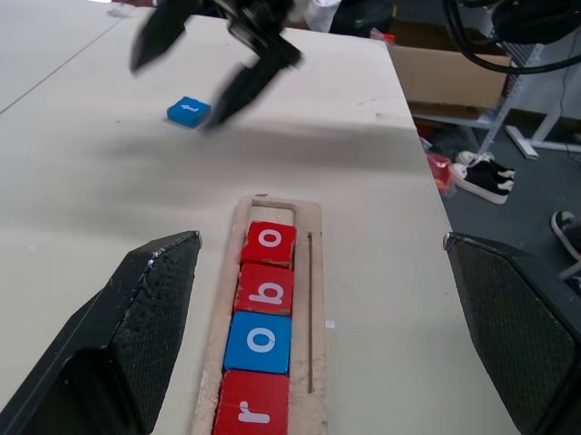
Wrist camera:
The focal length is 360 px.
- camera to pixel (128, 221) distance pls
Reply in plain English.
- 24.0 cm, roughly.
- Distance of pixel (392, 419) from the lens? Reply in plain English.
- 17.0 cm.
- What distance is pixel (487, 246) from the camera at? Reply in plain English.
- About 8.3 cm from the camera.
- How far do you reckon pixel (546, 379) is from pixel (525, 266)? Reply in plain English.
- roughly 2.1 cm
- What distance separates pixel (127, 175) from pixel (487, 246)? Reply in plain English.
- About 25.8 cm, straight-line.
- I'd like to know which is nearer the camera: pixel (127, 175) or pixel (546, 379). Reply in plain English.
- I'd say pixel (546, 379).
